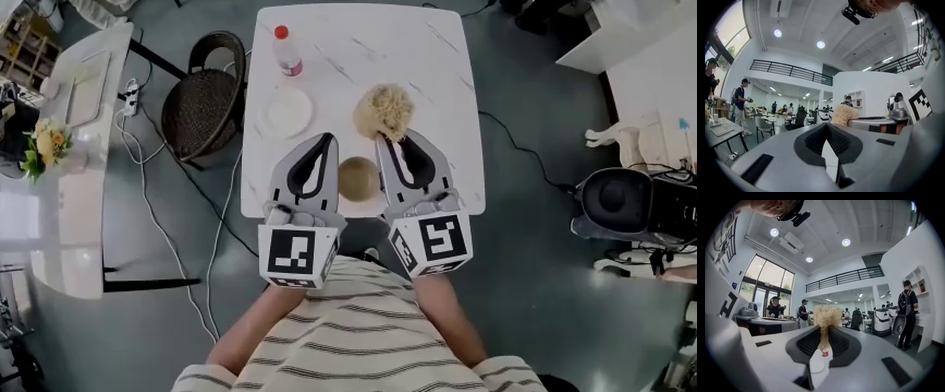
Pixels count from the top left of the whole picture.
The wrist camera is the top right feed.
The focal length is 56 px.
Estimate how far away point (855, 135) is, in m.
0.057
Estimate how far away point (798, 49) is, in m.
3.217
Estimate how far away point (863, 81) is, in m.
2.170
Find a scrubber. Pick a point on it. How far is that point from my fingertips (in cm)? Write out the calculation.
Where the fingertips would meet: pixel (829, 121), depth ≈ 11.0 cm
Scrubber: pixel (845, 114), depth ≈ 13.4 cm
Forward = object depth - fingertip depth = 13.4 - 11.0 = 2.4 cm
Right of the fingertips ≈ 4.2 cm
Down from the fingertips ≈ -0.4 cm
Distance = sqrt(forward^2 + right^2 + down^2) = sqrt(2.4^2 + 4.2^2 + (-0.4)^2) = 4.9 cm
